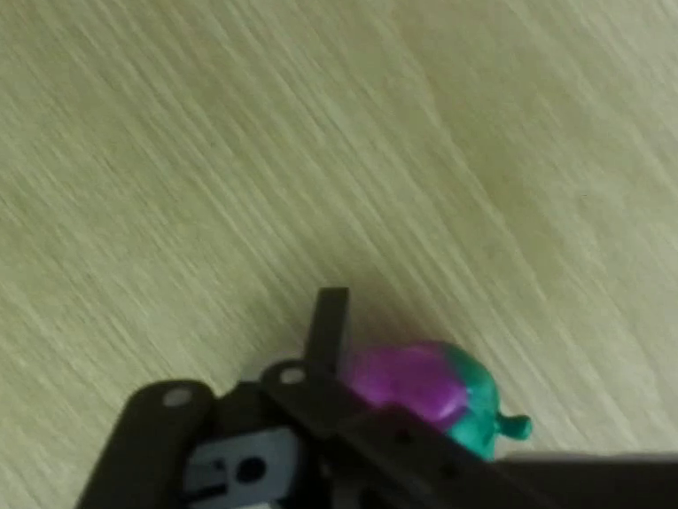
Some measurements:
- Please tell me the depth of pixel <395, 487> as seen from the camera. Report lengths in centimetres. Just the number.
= 8.4
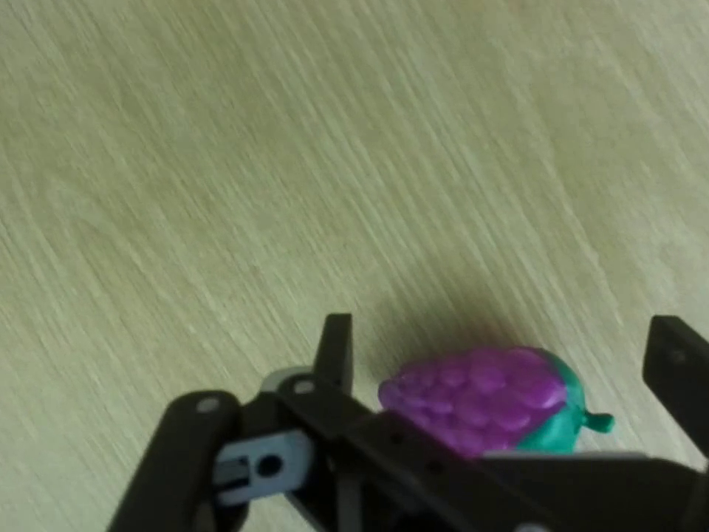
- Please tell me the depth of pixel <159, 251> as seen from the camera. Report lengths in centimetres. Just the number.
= 24.1
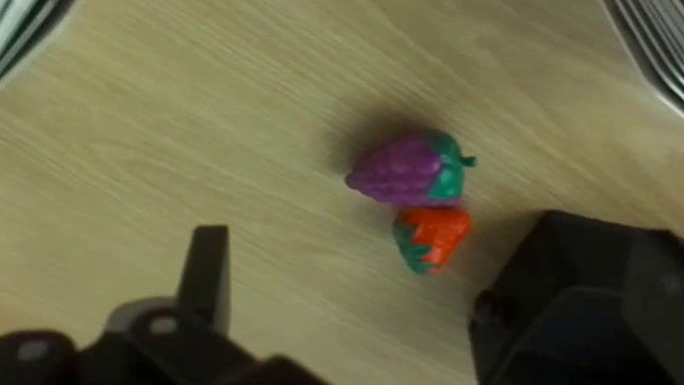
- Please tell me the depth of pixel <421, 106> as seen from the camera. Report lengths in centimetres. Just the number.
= 45.4
